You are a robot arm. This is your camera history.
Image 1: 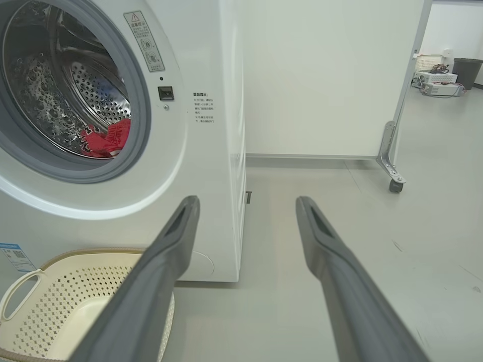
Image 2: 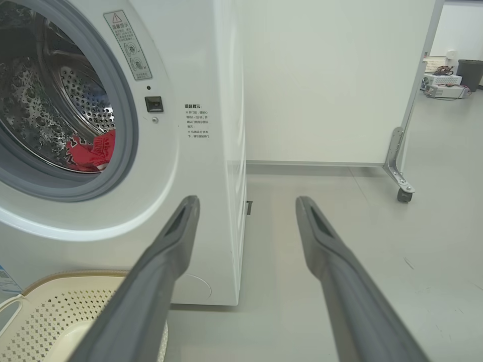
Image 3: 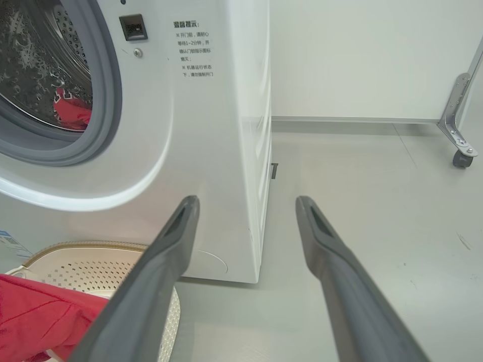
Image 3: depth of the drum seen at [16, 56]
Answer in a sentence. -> I'd say 17.4 inches.
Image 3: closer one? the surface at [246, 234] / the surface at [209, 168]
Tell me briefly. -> The surface at [209, 168], it seems.
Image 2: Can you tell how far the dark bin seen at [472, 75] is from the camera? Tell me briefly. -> Somewhere near 85.2 inches.
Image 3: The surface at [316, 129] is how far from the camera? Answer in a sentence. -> I'd say 37.1 inches.
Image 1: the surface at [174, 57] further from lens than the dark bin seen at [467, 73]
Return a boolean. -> false
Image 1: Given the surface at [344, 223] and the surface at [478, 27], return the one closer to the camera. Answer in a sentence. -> The surface at [344, 223] is the nearer one.
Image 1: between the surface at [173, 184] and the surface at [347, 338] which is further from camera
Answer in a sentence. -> The surface at [173, 184] sits farther back.
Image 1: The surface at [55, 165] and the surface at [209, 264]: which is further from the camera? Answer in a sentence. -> The surface at [209, 264] sits farther back.
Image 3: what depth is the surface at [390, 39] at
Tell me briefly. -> 26.2 inches, roughly.
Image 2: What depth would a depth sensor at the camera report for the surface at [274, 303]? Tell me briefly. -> Estimated at 22.1 inches.
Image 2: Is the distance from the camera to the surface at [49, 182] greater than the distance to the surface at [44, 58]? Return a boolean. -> false
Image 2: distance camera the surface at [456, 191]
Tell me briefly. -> Close to 36.8 inches.
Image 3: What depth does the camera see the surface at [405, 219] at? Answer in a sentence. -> I'd say 23.6 inches.
